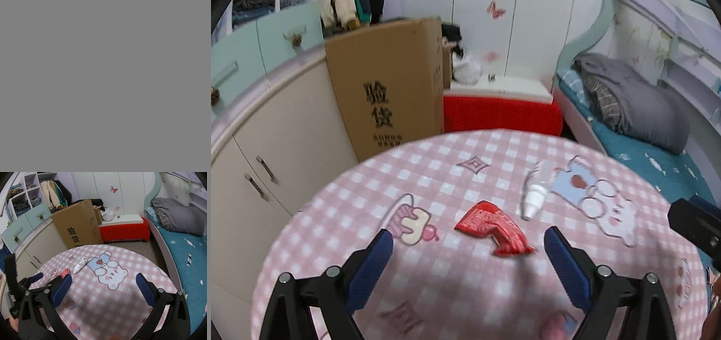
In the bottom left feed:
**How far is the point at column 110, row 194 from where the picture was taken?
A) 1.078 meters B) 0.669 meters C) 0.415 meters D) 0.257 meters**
A) 1.078 meters

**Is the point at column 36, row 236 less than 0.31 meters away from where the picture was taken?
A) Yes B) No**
B) No

